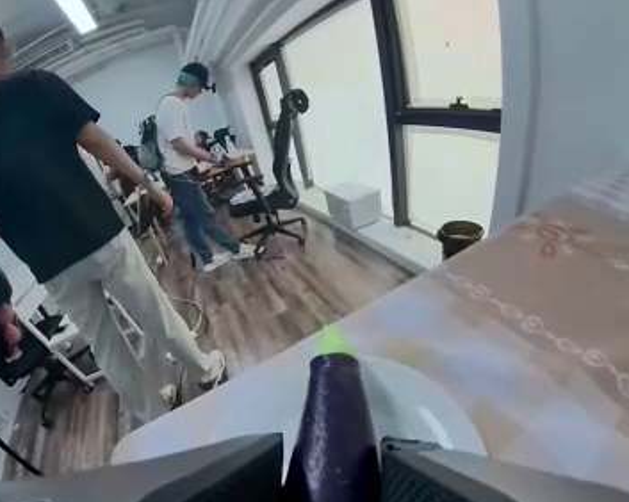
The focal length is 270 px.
- Relative to the camera, is the eggplant located at (334,495) farther off than the surface at (403,303)? Return a boolean.
- False
- Relative to the camera, is the surface at (498,146) farther off than the surface at (392,307)? Return a boolean.
- True
- Relative to the camera, is the surface at (187,275) farther off than the surface at (309,469)? Return a boolean.
- True
- Relative to the camera, is the surface at (348,157) farther off than the surface at (519,225)? Return a boolean.
- True
- What's the distance between the surface at (498,146) and the eggplant located at (334,495)?
- Around 167.6 centimeters.
- Give an estimate of the distance between the surface at (519,225) and the surface at (392,307).
- Around 22.0 centimeters.
